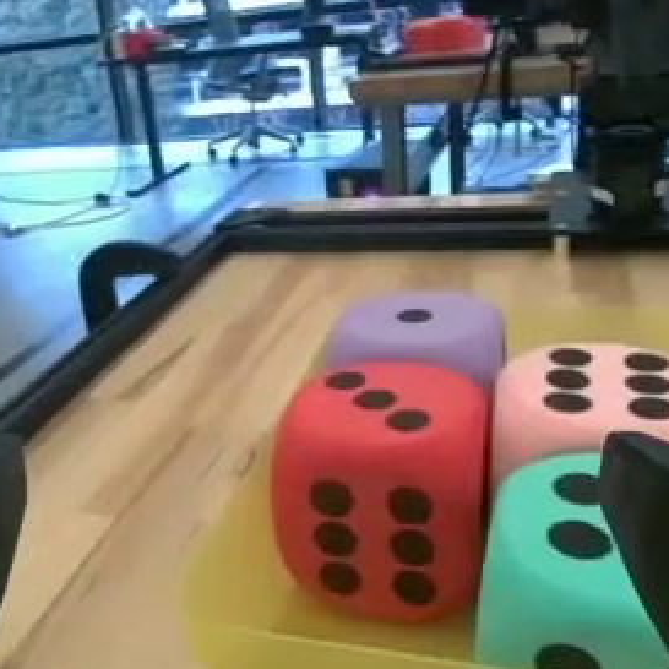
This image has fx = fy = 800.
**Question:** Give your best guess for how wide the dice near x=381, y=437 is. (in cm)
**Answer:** 7.7 centimeters

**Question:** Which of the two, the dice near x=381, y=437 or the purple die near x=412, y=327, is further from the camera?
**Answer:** The purple die

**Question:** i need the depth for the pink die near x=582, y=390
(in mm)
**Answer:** 302 millimeters

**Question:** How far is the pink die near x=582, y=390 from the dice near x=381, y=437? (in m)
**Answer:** 0.081 meters

